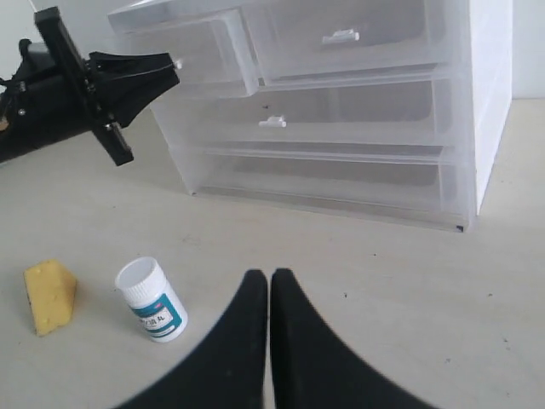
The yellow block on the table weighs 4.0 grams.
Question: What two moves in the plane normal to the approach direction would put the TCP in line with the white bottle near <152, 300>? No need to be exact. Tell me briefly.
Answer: 9cm to the left and 13cm down, then it's aligned.

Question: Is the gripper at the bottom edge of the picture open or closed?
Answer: It looks closed or nearly closed, with its two fingers side by side.

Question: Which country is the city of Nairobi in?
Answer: Kenya

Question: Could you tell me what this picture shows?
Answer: A white bottle and a yellow sponge-like block sit on a pale surface in front of a translucent white drawer unit, with a black robotic arm at the left and dark gripper fingers at the bottom.

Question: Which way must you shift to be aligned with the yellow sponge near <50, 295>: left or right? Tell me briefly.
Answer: Left, no doubt.

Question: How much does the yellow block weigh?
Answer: 4.0 grams

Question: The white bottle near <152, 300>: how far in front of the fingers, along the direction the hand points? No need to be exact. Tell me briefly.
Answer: Around 19cm to go.

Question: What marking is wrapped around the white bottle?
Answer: a teal label with white print

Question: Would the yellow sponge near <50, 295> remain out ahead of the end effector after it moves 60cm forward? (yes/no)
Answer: no

